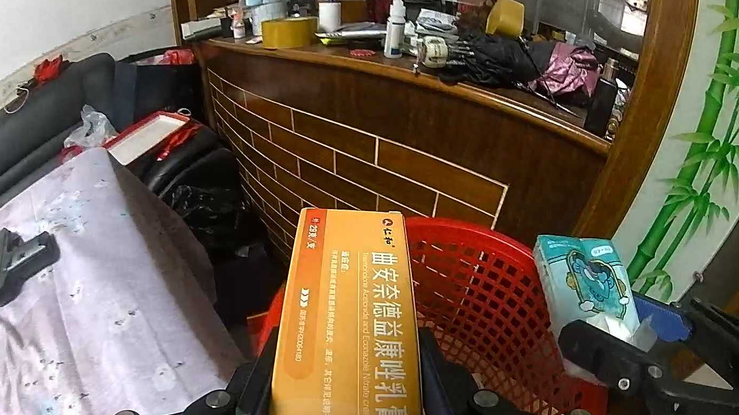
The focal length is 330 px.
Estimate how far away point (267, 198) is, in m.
0.85
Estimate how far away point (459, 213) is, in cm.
46.6
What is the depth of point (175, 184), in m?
0.82
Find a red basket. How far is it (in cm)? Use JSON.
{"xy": [483, 301], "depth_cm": 25.8}
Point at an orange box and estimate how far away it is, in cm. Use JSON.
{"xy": [349, 328], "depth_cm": 10.4}
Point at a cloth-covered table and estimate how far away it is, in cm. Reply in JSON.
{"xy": [87, 323], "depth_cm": 20.3}
